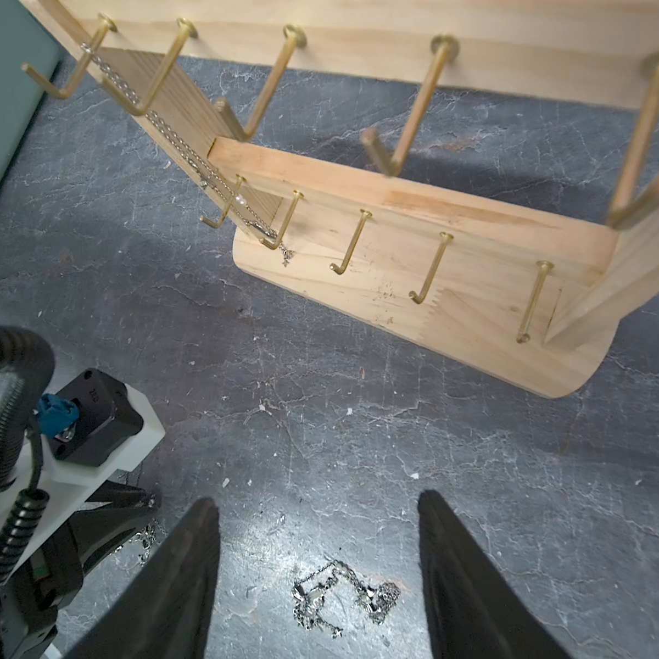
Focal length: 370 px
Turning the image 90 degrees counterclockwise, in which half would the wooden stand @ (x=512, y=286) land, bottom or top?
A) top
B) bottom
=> A)
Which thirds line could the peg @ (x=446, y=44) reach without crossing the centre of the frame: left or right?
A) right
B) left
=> A)
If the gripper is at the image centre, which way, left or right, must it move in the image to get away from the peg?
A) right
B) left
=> B)
